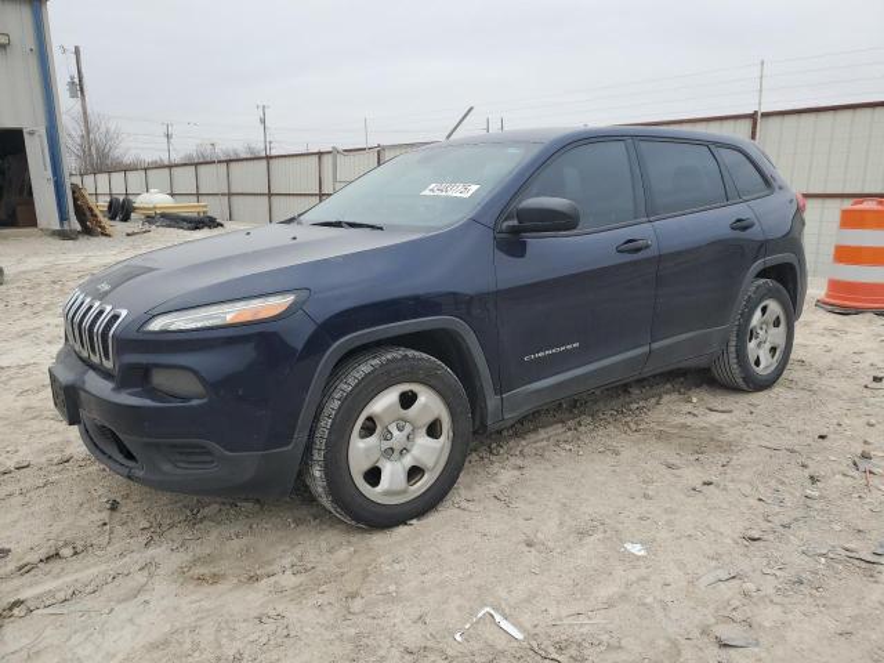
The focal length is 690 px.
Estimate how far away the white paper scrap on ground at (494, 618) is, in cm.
235.9
